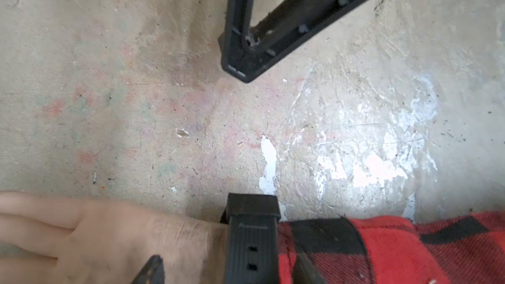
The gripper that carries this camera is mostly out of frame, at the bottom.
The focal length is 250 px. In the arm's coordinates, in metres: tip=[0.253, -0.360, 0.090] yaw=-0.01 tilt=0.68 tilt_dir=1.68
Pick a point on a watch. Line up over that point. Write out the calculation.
Watch: pixel (249, 269)
Going straight down, the gripper lands at: (232, 263)
Error right in the image ~ 0.007 m
Error up in the image ~ -0.003 m
Image right, in the arm's axes = (cos(yaw), sin(yaw)) = (cos(-0.01), sin(-0.01)) = (1.000, -0.010)
Image up, in the arm's axes = (-sin(yaw), cos(yaw)) = (0.010, 1.000)
Move = error right * image right + error up * image up = 0.007 * (1.000, -0.010) + (-0.003) * (0.010, 1.000) = (0.007, -0.003) m
Goal = tip + move = (0.253, -0.360) + (0.007, -0.003) = (0.260, -0.363) m
Distance to move = sqrt(0.007**2 + (-0.003)**2) = 0.008 m
Lined up before moving (within 0.02 m)? 0.008 < 0.02, so yes
